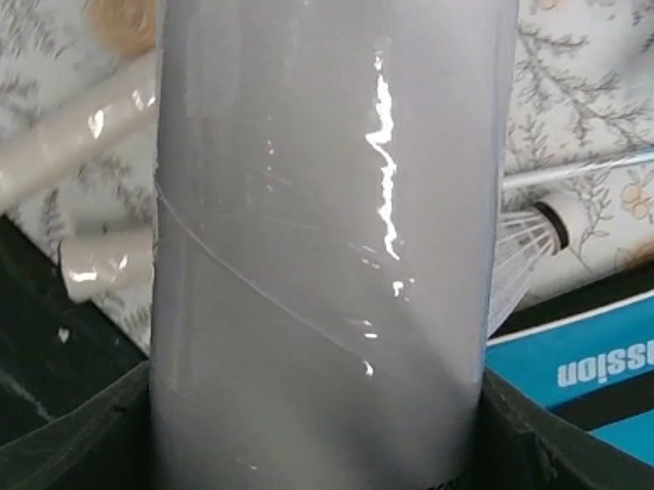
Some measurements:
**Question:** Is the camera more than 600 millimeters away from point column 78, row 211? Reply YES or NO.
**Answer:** NO

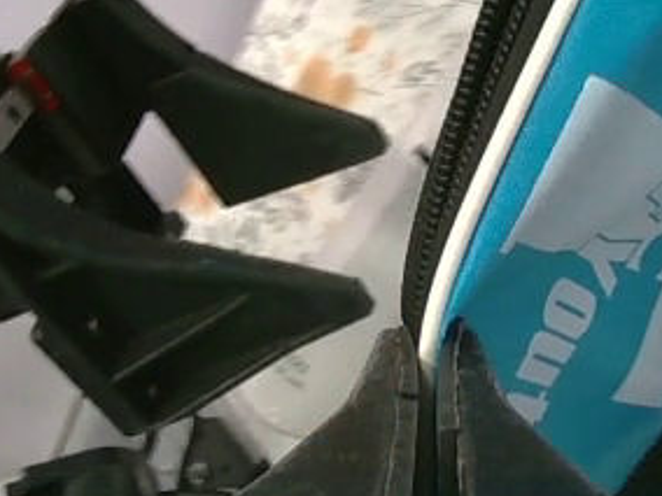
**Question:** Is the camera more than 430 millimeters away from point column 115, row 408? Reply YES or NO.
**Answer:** NO

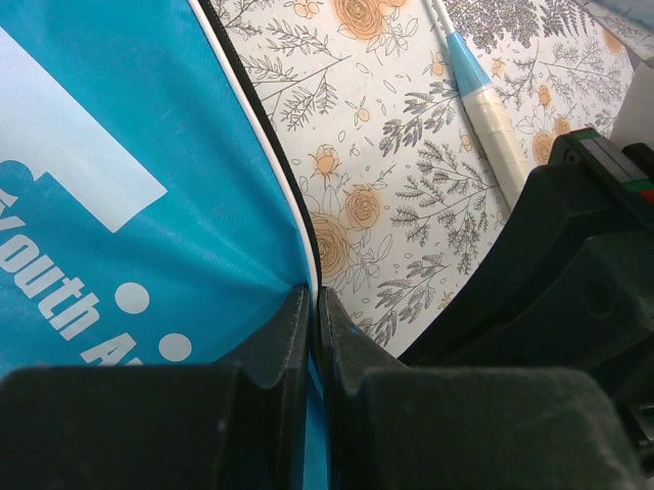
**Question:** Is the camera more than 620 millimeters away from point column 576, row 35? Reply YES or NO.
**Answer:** NO

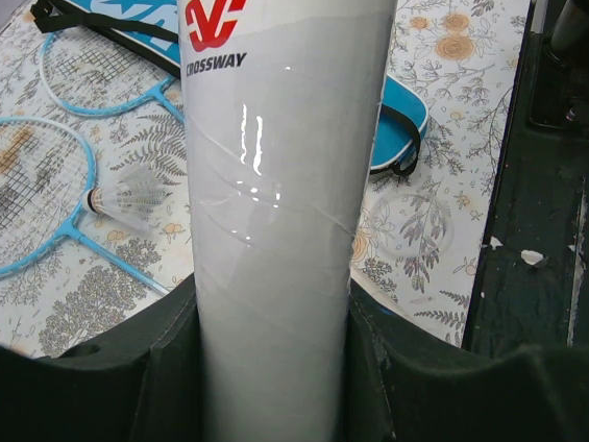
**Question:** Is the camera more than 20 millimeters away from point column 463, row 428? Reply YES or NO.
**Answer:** YES

